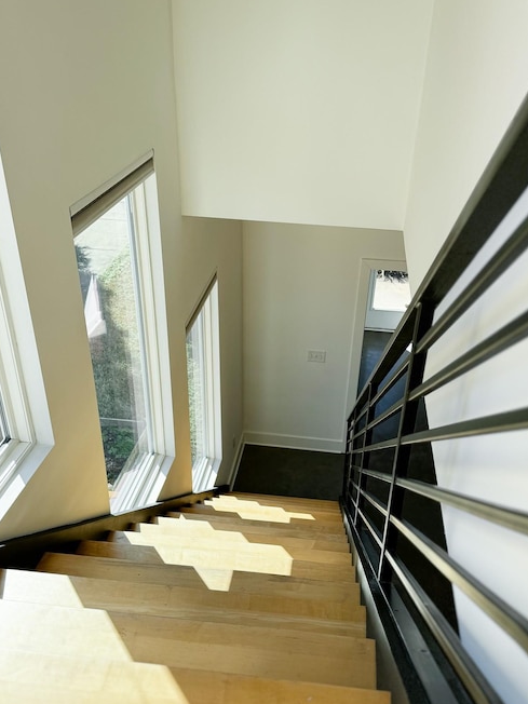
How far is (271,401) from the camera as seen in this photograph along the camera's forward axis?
588 cm

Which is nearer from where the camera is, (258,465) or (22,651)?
(22,651)

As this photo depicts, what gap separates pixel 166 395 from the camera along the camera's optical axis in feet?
10.1

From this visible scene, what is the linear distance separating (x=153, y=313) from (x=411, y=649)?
2218 millimetres

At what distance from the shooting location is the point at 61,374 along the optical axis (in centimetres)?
178

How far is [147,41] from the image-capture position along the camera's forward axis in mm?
2459

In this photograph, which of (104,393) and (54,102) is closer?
(54,102)

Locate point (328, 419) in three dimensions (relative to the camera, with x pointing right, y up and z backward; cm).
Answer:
(71, -74, -585)

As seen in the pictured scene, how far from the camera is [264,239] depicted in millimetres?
5190

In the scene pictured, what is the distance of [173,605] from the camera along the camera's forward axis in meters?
1.54

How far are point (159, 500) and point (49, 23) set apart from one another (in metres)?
2.35

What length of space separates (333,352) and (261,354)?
0.74 m

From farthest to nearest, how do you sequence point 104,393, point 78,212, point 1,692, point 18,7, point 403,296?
point 403,296
point 104,393
point 78,212
point 18,7
point 1,692

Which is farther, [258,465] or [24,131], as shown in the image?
[258,465]

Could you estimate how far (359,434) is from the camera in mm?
2517

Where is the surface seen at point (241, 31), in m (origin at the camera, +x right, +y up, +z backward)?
(-0.12, 1.65, -2.90)

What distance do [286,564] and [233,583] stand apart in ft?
1.17

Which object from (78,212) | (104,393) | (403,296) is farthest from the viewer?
(403,296)

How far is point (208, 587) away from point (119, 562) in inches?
15.6

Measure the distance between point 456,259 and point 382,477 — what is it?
31.9 inches

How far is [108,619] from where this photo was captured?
130 centimetres

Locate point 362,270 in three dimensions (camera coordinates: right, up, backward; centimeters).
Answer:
(94, 77, -518)

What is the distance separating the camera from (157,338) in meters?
2.93
